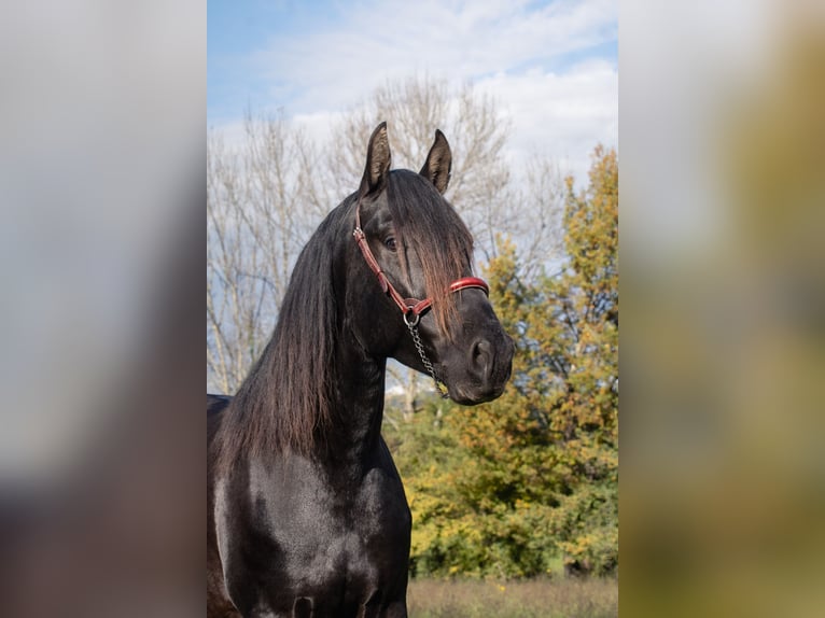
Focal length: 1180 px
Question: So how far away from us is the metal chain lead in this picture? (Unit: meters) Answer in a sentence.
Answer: The camera's distance to the metal chain lead comes out to 2.86 m.

